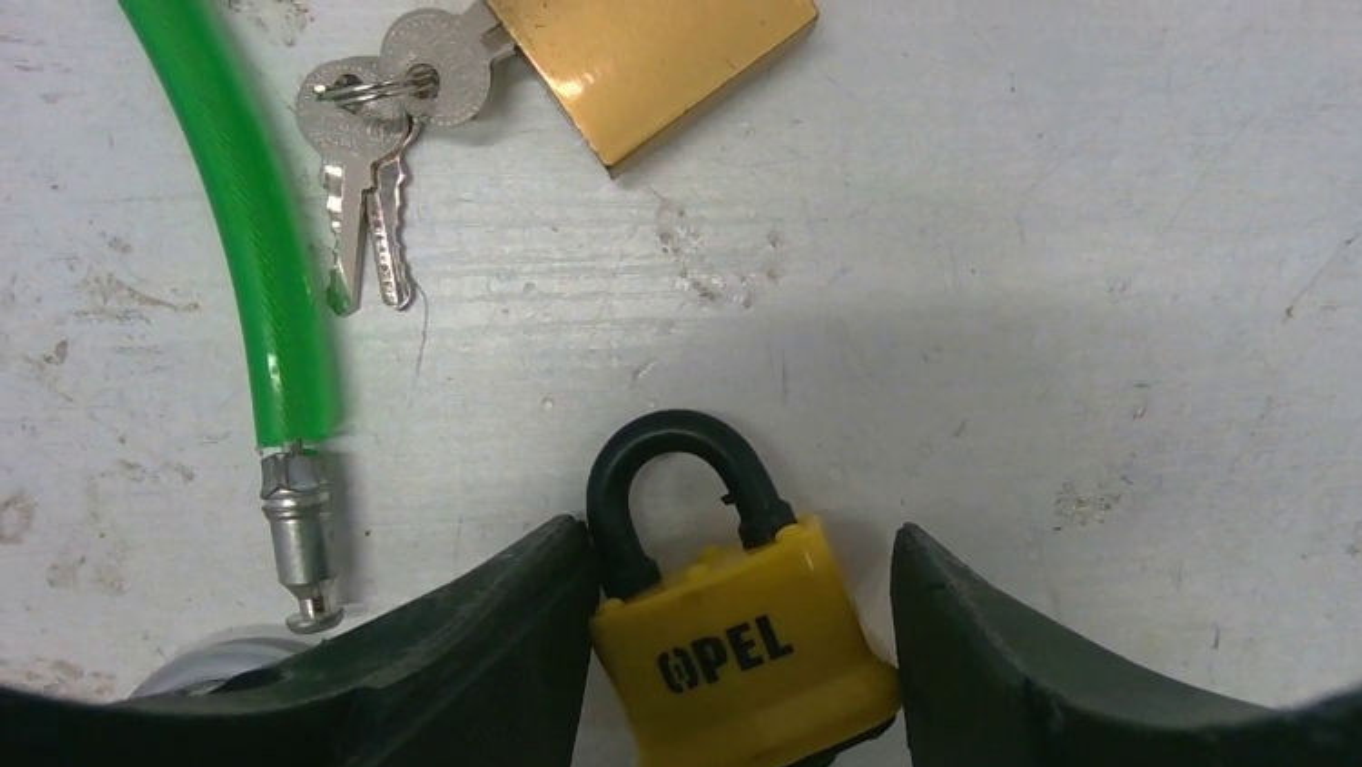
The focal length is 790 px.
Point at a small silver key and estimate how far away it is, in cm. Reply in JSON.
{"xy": [451, 44], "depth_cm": 13.3}
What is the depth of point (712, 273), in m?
0.148
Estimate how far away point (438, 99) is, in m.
0.132
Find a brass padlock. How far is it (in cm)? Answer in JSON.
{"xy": [632, 62], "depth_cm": 12.8}
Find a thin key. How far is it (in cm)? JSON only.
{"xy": [387, 204], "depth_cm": 14.1}
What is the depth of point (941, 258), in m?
0.150
